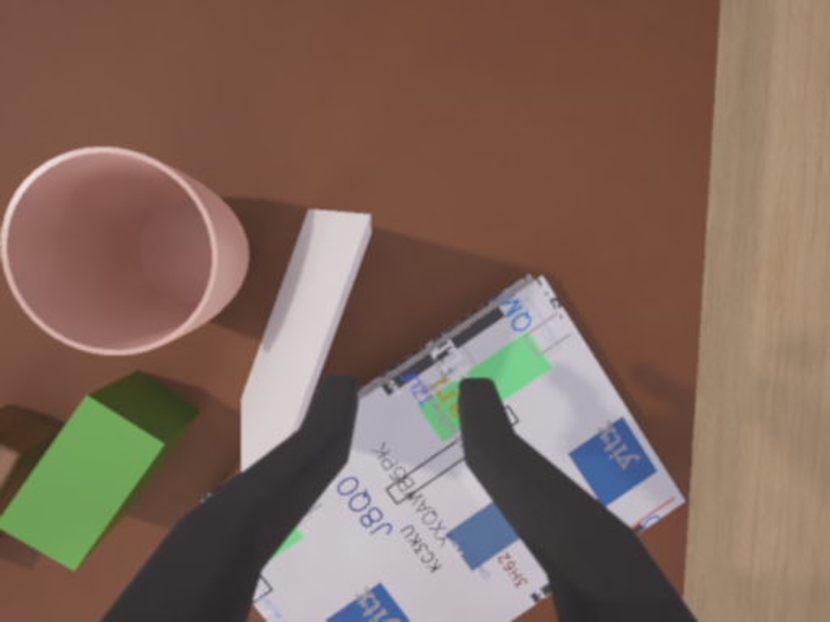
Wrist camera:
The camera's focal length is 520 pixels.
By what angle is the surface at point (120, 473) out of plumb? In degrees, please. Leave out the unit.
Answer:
90
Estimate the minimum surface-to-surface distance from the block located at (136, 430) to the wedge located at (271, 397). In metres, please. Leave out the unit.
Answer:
0.024
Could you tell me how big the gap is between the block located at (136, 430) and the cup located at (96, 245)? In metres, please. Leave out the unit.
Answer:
0.037
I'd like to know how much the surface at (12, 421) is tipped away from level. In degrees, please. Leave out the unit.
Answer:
90
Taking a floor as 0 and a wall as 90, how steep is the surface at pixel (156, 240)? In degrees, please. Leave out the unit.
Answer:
0
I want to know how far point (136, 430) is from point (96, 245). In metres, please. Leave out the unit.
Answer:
0.093
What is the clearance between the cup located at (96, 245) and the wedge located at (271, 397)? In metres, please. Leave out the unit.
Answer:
0.021
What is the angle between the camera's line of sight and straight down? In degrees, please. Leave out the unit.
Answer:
8
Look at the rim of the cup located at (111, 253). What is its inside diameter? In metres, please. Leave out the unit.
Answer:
0.076
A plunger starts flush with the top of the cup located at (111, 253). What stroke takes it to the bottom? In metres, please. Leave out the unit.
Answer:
0.092
